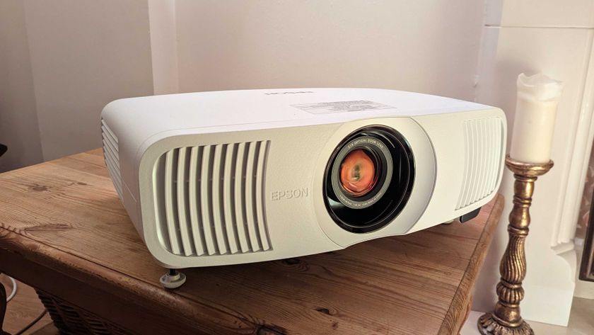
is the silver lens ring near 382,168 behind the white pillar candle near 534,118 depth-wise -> nope
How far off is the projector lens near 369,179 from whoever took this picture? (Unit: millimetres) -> Estimated at 1054 mm.
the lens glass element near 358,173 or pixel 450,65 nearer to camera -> The lens glass element near 358,173 is the nearer one.
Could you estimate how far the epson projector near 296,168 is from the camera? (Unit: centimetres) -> About 93.0 cm from the camera.
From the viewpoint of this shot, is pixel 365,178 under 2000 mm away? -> yep
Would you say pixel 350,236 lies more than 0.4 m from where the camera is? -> yep
